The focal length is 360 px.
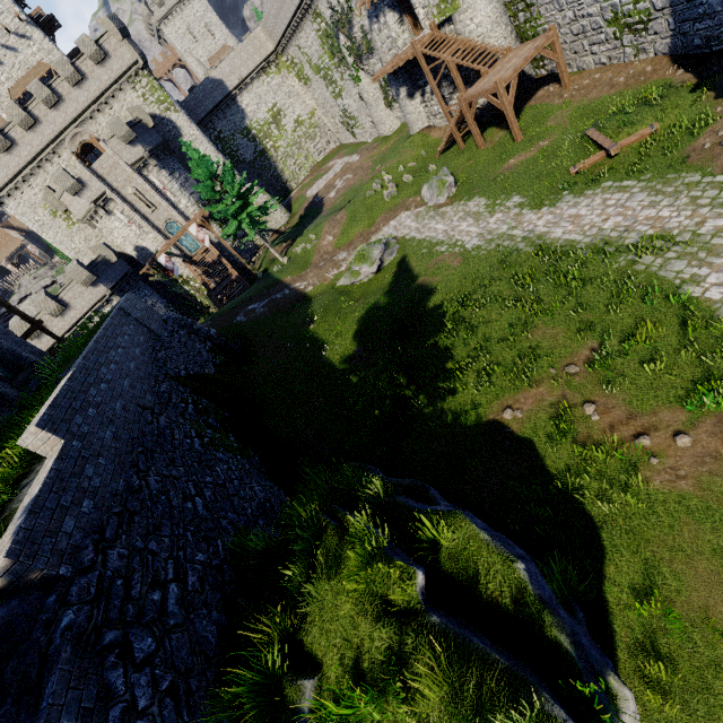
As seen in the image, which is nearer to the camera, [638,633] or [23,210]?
[638,633]

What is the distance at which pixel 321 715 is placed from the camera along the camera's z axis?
4.52 m

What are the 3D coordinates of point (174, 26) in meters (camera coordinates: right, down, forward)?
(-34.55, -61.91, 66.81)

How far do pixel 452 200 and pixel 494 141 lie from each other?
490 centimetres

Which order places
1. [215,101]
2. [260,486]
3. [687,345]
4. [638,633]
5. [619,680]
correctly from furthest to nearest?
[215,101] → [260,486] → [687,345] → [638,633] → [619,680]

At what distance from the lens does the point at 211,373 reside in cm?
1681

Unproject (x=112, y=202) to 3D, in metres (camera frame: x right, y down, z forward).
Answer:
(-24.76, -15.78, 35.94)

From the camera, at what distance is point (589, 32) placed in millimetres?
18266

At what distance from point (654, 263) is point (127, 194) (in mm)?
43271

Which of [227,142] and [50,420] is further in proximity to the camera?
[227,142]

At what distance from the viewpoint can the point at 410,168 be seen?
92.2 ft

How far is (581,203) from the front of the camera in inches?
546

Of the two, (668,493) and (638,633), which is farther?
(668,493)

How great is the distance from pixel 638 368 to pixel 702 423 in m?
1.79

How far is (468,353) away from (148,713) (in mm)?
11279

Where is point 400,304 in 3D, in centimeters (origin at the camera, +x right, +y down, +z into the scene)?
(180, -263, 1666)

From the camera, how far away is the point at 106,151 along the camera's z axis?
34.4m

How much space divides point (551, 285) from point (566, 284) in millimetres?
647

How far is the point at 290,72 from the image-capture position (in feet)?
156

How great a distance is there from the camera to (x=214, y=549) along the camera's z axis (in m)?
7.84

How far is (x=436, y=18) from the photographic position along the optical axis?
886 inches

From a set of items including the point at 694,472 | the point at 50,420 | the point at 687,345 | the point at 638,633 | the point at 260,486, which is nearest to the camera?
the point at 638,633

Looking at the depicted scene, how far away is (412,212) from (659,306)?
16760 millimetres
